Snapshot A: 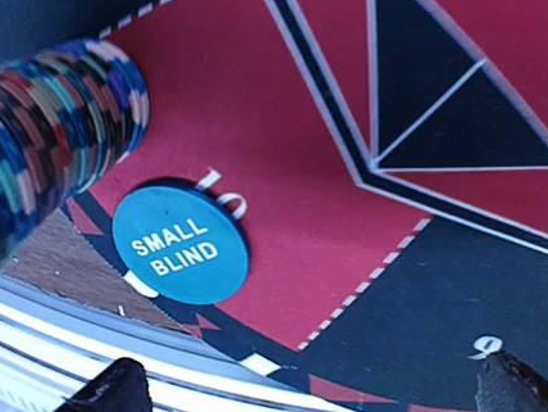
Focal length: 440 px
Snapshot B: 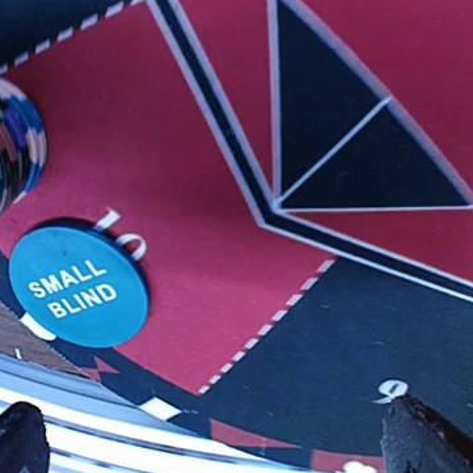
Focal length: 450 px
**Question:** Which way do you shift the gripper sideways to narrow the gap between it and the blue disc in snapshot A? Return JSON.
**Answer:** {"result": "left"}

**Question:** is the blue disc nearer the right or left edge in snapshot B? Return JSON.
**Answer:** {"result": "left"}

